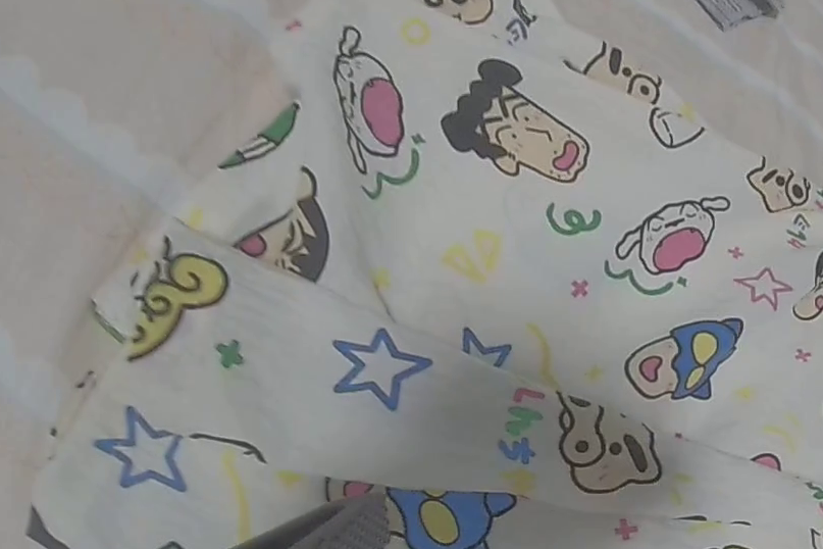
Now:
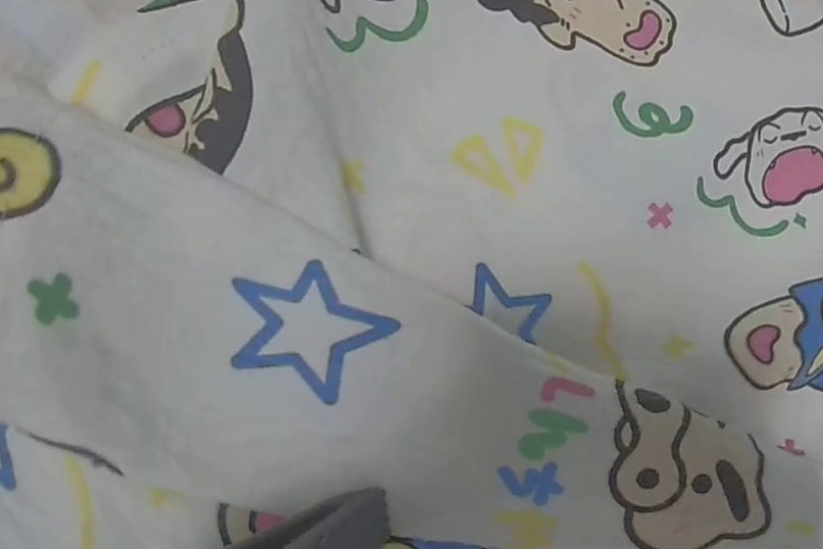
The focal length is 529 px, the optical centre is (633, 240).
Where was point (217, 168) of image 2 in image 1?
[313, 279]
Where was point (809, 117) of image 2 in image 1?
[686, 208]
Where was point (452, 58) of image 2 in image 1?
[437, 190]
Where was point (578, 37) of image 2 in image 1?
[521, 165]
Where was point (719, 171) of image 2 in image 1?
[620, 255]
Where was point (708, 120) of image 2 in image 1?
[611, 219]
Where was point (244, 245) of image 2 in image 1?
[338, 322]
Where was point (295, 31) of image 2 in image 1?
[345, 192]
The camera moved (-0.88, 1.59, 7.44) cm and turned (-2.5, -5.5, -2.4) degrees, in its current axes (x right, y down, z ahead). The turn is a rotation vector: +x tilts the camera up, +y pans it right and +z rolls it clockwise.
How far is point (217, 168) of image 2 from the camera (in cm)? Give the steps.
Match in image 1: (313, 279)
Lens distortion: too large to triangulate
Depth ≈ 8.1 cm
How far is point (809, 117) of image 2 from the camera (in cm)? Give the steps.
Match in image 1: (686, 208)
Lens distortion: small
Corrected for the turn = (686, 208) rotated by (2.5, 5.5, 2.4) degrees = (740, 187)
Disparity in y = 187 - 117 = 70 px
Pixels from centre = 187 - 240 = -53 px
Depth = (focal length * move down - pixels from centre * move ahead) / disparity = (529 * 1.59 - (-53) * 7.44) / 70 = (841.11 - (-394.32)) / 70 = 1235.43 / 70 = 17.6 cm
